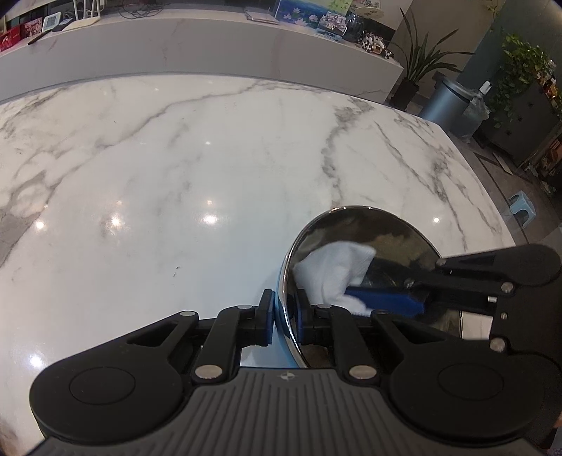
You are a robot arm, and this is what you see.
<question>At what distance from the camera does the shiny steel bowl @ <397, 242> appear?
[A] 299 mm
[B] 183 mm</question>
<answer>[B] 183 mm</answer>
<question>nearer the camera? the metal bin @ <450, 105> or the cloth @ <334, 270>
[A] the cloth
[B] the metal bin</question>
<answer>[A] the cloth</answer>
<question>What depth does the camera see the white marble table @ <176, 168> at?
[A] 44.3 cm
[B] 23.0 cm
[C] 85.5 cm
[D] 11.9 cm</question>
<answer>[B] 23.0 cm</answer>
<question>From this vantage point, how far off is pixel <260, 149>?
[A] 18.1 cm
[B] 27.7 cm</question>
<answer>[B] 27.7 cm</answer>
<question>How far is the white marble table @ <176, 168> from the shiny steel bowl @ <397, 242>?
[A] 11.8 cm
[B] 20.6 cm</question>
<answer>[B] 20.6 cm</answer>
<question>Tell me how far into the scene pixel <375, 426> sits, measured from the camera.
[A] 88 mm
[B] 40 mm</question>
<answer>[B] 40 mm</answer>
